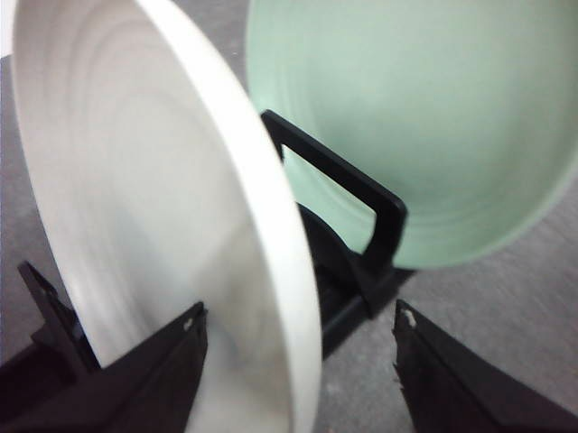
Operator: Please tell me whether the spot at pixel (325, 204) or the spot at pixel (363, 301) is farther from the camera.
1) the spot at pixel (325, 204)
2) the spot at pixel (363, 301)
Robot: 1
Operator: I need to know which of the spot at pixel (180, 82) and the spot at pixel (477, 222) is farther from the camera.
1) the spot at pixel (477, 222)
2) the spot at pixel (180, 82)
Robot: 1
Operator: am i right that the spot at pixel (24, 212) is further from camera than the spot at pixel (238, 105)
1) No
2) Yes
Robot: 2
Operator: is the camera less than 10cm away from the spot at pixel (352, 213)
1) Yes
2) No
Robot: 2
Operator: Roughly how far is the spot at pixel (352, 213) from the spot at pixel (238, 105) in the actual scene?
1) 18cm
2) 9cm
3) 5cm
Robot: 1
